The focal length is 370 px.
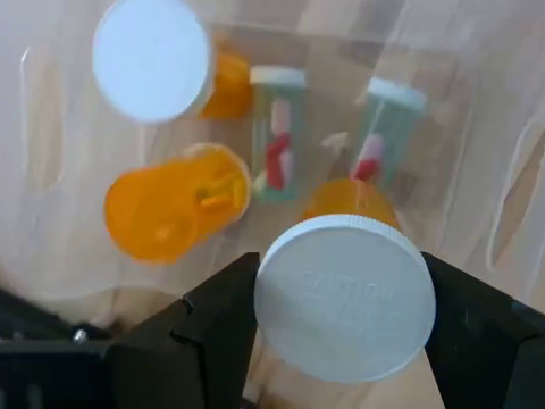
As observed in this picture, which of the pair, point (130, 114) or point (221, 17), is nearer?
point (130, 114)

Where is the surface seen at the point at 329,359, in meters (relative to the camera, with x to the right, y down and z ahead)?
(0.015, 0.040, 0.093)

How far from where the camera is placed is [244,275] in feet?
0.291

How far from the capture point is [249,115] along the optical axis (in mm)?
204

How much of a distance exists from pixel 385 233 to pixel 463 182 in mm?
126

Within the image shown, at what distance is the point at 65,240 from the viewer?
0.251 meters

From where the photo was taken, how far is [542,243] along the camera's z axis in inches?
7.09

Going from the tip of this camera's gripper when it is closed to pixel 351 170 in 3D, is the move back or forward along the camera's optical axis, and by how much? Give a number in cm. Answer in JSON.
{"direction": "forward", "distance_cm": 8.9}

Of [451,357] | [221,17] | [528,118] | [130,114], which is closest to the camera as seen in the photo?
[451,357]

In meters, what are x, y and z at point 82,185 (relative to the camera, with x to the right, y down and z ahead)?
(-0.117, -0.012, 0.239)

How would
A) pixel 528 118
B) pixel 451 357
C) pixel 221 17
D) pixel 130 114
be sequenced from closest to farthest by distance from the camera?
pixel 451 357 < pixel 130 114 < pixel 528 118 < pixel 221 17

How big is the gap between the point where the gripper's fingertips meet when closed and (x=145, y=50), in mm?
106

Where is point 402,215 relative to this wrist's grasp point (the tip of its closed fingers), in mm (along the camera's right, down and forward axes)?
(51, -14, 87)

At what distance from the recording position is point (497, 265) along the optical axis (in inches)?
7.40

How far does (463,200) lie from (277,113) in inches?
4.29

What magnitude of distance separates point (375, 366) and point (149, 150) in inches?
7.07

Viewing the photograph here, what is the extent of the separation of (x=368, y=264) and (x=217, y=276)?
0.036m

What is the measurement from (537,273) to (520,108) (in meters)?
0.088

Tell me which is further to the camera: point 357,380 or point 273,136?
point 273,136

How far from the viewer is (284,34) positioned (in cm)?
19.1

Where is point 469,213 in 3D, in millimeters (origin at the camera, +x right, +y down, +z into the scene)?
(105, 4, 186)

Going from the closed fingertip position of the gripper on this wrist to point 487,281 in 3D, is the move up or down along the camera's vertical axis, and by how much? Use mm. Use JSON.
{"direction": "down", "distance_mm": 22}

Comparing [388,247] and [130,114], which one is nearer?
[388,247]

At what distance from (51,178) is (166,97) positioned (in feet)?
0.474

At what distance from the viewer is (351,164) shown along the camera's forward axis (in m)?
0.196

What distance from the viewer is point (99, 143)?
230mm

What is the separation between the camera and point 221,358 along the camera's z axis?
0.074 meters
